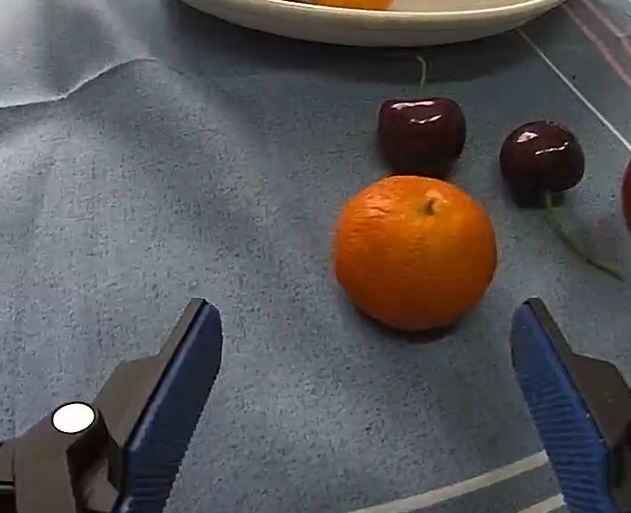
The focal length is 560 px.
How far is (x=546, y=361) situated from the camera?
0.312ft

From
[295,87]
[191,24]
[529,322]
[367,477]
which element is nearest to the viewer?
[529,322]

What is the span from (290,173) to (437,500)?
11.2 centimetres

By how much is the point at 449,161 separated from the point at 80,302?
126 mm

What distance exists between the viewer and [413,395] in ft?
0.48

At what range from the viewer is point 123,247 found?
166 millimetres

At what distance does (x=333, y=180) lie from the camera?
183 millimetres

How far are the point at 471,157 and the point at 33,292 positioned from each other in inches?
6.15

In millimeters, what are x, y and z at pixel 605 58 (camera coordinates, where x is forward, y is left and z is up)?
(236, -144, 96)

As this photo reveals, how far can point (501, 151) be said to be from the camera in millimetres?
178

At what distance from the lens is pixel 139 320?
15.4 centimetres

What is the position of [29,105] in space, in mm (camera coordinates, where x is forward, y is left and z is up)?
(198, 118, 57)

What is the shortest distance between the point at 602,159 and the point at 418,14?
3.66 inches

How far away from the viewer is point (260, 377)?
0.15 meters

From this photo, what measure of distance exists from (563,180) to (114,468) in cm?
15.6

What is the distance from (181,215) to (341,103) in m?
0.08

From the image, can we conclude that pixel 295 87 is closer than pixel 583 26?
Yes

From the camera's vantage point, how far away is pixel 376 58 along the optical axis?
0.22 m

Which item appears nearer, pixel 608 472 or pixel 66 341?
pixel 608 472

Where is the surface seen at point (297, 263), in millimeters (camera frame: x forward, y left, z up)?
(164, 5, -2)

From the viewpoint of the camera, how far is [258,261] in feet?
0.54

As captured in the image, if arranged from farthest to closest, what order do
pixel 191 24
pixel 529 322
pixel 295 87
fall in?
pixel 191 24 → pixel 295 87 → pixel 529 322

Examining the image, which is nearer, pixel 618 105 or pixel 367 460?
pixel 367 460
